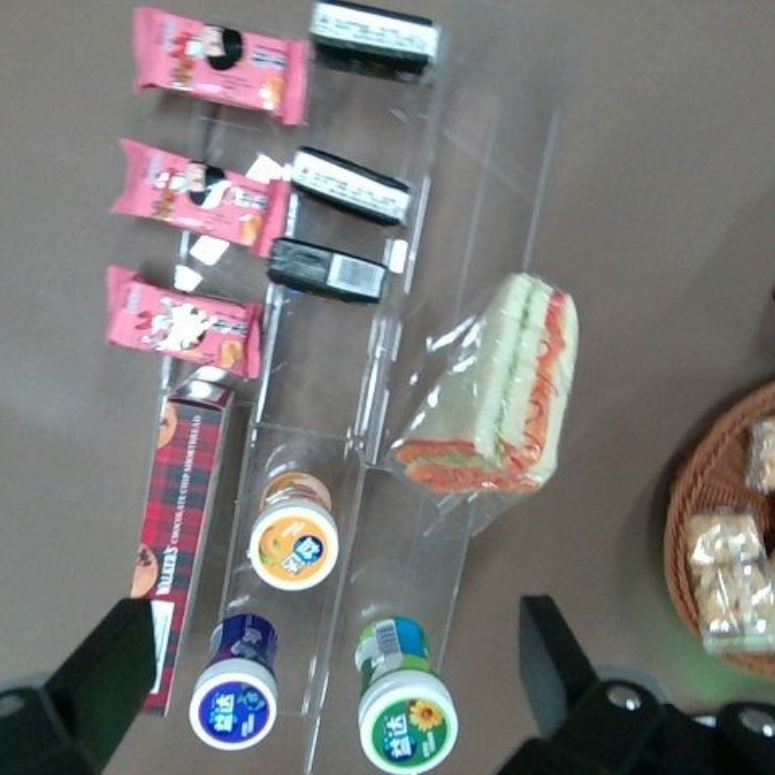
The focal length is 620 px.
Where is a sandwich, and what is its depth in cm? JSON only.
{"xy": [483, 435], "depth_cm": 29.6}
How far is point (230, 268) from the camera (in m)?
0.51
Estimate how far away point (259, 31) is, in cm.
48.6
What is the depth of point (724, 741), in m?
0.09
